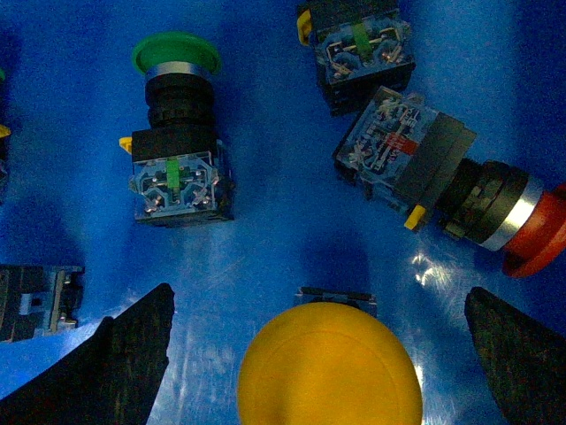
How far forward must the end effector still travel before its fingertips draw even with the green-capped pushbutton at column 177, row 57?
8.2 cm
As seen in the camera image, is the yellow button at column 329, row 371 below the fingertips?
Yep
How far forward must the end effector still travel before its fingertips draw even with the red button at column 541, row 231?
1.5 cm
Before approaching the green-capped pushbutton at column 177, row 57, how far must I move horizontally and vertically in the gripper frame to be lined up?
Left by 5.3 cm / up by 5.4 cm
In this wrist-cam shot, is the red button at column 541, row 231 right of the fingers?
Yep
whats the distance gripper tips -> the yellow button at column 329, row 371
3.2 cm
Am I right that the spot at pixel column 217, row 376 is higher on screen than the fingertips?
Nope
